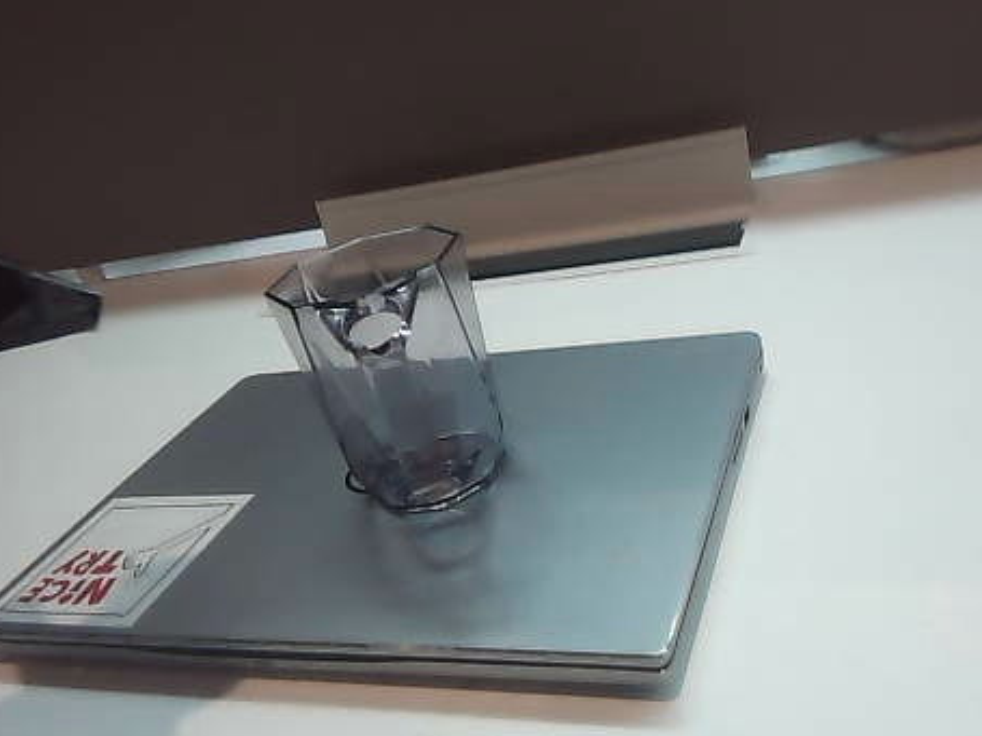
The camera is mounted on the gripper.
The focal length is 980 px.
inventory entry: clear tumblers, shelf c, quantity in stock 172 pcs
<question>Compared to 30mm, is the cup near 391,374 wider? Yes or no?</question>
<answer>yes</answer>
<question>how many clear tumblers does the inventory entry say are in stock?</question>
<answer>the entry lists 172 pcs in stock.</answer>
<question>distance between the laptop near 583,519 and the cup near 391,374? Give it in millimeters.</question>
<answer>around 94mm</answer>
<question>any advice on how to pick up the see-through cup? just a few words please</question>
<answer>grip the sides gently, keep it upright</answer>
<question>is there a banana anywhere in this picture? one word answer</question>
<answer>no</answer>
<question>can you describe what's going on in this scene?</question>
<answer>a clear, faceted cup is standing on a closed silver-grey laptop, which has a sticker with red lettering near one corner. the laptop is on a white surface, with a big dark panel and a light brown piece behind it.</answer>
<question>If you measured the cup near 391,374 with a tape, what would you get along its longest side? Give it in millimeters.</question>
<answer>around 125mm</answer>
